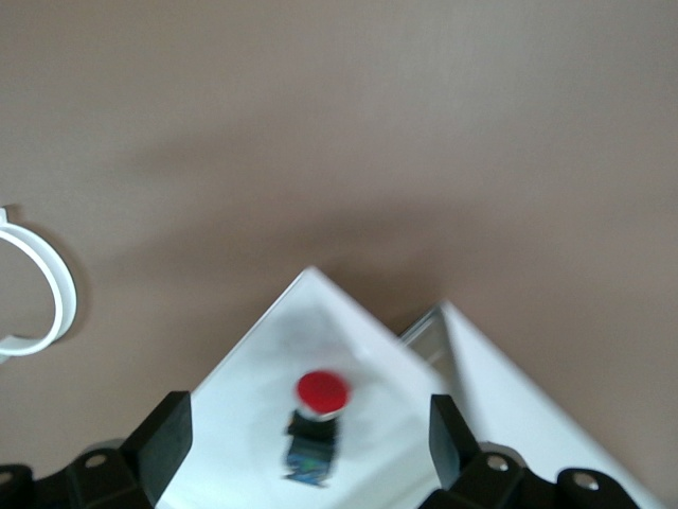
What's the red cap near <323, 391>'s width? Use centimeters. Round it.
Roughly 4 cm.
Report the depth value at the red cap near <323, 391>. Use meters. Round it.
It's roughly 0.29 m from the lens.
